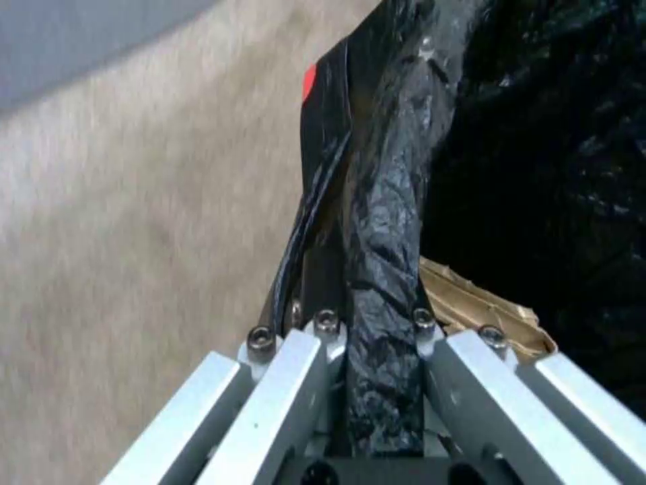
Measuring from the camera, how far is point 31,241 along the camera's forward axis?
1.102ft

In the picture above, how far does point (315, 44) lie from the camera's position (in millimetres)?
556

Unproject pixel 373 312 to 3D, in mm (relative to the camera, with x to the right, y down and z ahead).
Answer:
(14, 15, 90)

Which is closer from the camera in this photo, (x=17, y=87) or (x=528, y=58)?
(x=528, y=58)

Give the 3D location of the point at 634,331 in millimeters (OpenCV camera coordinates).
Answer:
(179, 39, 187)

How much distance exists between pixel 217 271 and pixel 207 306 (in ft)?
0.113

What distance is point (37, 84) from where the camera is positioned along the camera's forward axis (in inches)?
14.93

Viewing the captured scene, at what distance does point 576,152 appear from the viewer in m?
0.192

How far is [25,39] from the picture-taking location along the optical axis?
345mm

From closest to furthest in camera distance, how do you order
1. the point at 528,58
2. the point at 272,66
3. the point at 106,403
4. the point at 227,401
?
the point at 227,401 < the point at 528,58 < the point at 106,403 < the point at 272,66

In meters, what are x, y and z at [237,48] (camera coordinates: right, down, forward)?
(-0.127, -0.219, 0.495)

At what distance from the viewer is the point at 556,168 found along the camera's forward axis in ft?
0.657

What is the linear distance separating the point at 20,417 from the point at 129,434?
9.1 centimetres

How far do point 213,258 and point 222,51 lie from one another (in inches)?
9.53

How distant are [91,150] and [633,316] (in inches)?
19.77

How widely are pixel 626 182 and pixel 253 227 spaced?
0.357m

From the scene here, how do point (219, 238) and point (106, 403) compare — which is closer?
point (106, 403)

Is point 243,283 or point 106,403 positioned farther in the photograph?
point 243,283

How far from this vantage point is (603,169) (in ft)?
0.610

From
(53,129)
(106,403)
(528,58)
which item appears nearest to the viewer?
(528,58)

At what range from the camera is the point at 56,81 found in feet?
1.273

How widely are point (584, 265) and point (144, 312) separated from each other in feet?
1.286

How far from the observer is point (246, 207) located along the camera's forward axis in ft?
1.413
